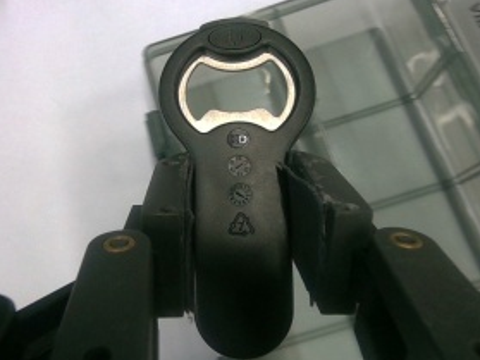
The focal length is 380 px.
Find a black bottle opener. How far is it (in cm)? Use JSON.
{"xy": [236, 142], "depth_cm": 8.9}
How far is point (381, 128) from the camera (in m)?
0.196
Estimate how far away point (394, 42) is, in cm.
20.7
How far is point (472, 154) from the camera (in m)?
0.187
